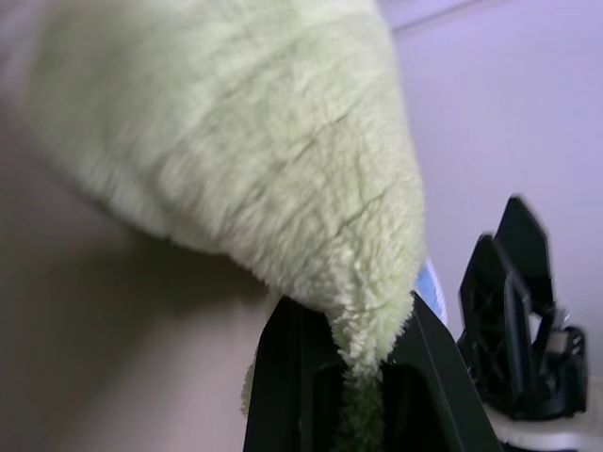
Prompt: How far off is the surface at (256, 39) from whoever took this picture? I need it in centimetres.
Response: 6.2 cm

Prompt: how far the surface at (114, 165) from the surface at (236, 232)
I need it in centimetres.
Response: 2.8 cm

Prompt: How far are the surface at (192, 178) and the surface at (416, 337) from each other? I need it in centimetres.
Response: 4.6 cm

Prompt: At what distance from the camera does the surface at (416, 337) appear? I need it in centimetres.
Response: 6.2 cm

